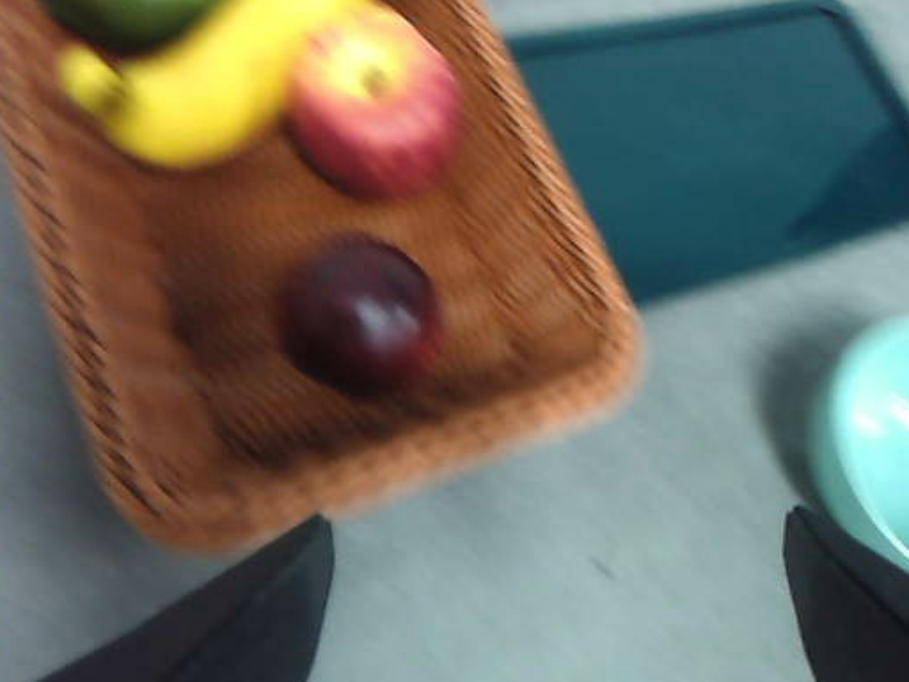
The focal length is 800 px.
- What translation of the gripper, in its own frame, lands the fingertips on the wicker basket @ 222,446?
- Left: 0.131 m, down: 0.075 m, forward: 0.171 m.
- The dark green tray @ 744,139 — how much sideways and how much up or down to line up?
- Right: 0.104 m, up: 0.017 m.
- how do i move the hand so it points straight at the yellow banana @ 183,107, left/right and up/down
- Left: 0.143 m, up: 0.046 m.
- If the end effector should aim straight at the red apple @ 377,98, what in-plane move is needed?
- Left: 0.073 m, up: 0.049 m.
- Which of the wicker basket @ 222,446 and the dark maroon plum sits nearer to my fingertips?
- The dark maroon plum.
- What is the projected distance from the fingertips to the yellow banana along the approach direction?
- Roughly 0.211 m.
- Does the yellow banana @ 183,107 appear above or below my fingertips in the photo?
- Above.
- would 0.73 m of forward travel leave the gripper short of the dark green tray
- Nope.
